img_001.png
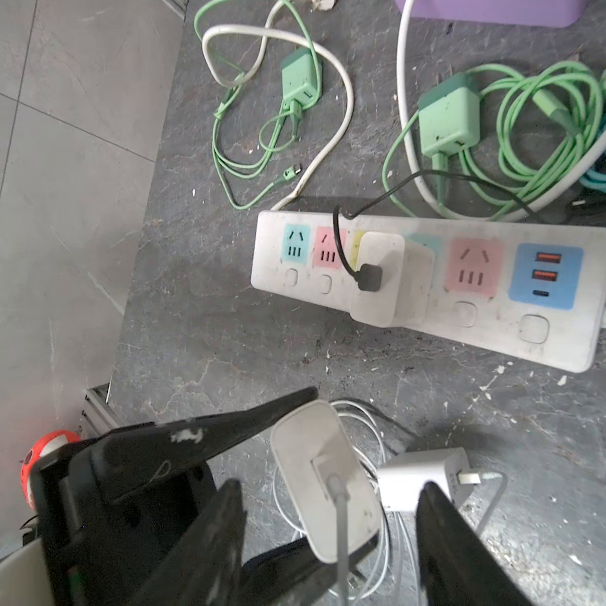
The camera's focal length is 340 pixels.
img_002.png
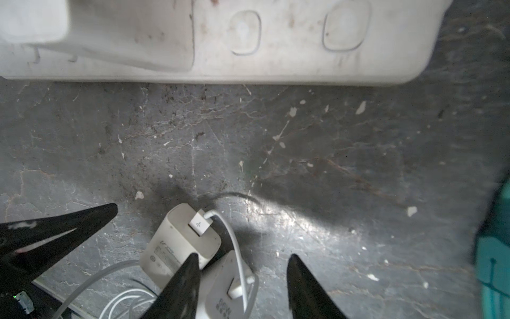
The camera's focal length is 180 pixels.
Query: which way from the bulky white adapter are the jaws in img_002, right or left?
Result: right
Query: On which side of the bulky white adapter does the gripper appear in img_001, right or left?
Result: left
